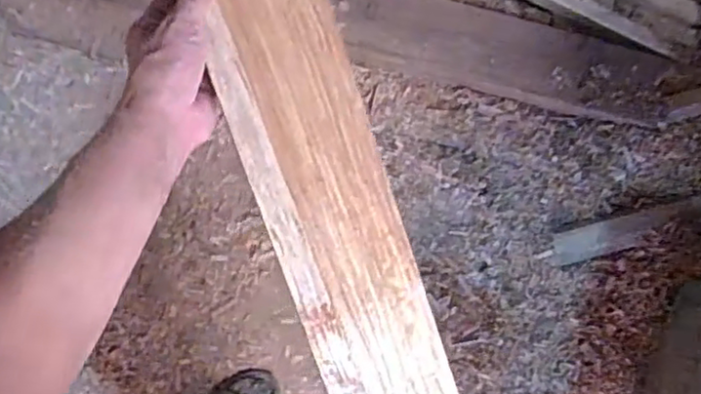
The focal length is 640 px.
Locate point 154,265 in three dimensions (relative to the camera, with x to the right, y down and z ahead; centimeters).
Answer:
(-38.7, 14.0, 129.5)

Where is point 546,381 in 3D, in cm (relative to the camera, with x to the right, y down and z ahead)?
(40.9, 38.6, 128.7)

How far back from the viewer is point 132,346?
1.260 metres

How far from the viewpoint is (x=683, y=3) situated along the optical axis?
4.497 ft

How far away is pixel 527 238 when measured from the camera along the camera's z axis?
1.331m

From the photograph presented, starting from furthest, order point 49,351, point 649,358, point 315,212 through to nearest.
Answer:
point 649,358 → point 315,212 → point 49,351

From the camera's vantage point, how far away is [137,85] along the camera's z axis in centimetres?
47.8

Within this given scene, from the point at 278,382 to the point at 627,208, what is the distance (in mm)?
799

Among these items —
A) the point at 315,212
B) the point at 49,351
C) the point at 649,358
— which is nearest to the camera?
the point at 49,351

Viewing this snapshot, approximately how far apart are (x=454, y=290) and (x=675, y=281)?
442 millimetres

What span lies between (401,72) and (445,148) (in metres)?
0.177

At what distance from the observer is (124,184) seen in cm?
43.3

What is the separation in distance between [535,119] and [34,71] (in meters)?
1.007

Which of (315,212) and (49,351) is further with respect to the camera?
(315,212)

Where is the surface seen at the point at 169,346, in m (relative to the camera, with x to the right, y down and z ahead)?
(-0.355, 0.297, 1.265)

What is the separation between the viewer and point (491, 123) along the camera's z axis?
1.322 metres

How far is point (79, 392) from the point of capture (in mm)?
1234

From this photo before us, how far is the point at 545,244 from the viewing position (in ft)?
4.358

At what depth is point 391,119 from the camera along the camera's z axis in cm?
133.5

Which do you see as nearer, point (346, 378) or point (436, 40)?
point (346, 378)

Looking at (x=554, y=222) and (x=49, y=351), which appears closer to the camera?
(x=49, y=351)

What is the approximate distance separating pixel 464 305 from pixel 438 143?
341mm

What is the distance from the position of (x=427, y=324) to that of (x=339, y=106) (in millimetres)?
203
